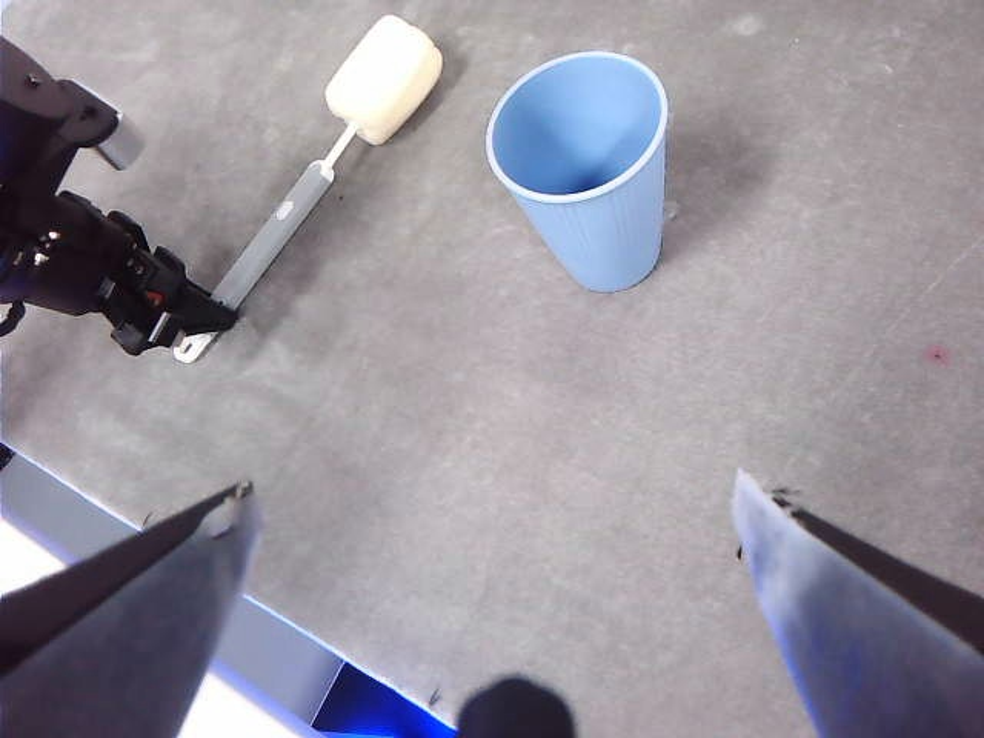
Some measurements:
TCP correction for the cup - Right 5.1 centimetres; up 3.4 centimetres.
the cup forward separation from fingertips along the approach axis - 29.1 centimetres.
the brush along-axis offset from the jaw tips - 37.9 centimetres.
lateral correction for the brush - Left.
